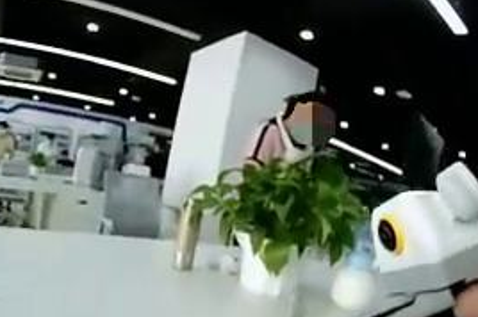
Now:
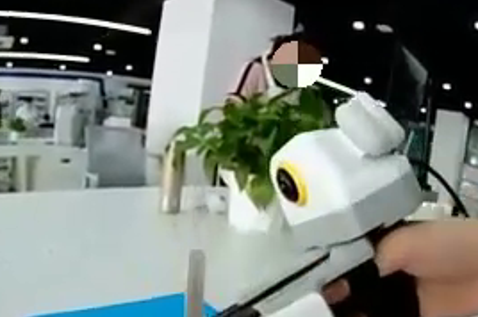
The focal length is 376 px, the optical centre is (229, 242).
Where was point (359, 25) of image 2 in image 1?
[379, 91]
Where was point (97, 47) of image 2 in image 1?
[122, 91]
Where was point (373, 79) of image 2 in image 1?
[390, 145]
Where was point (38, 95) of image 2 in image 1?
[60, 132]
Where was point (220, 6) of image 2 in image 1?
[246, 63]
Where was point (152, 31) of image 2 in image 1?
[178, 81]
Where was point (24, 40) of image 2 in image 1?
[52, 75]
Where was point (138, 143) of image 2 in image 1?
[155, 193]
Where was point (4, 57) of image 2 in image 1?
[31, 90]
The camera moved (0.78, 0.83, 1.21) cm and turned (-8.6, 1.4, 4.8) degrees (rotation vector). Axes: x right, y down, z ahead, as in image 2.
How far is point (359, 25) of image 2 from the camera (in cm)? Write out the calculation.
Match in image 1: (379, 91)
Lens distortion: too large to triangulate
Estimated depth: about 332.1 cm
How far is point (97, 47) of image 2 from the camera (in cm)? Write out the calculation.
Match in image 1: (122, 91)
Lens distortion: too large to triangulate
Estimated depth: about 438.0 cm
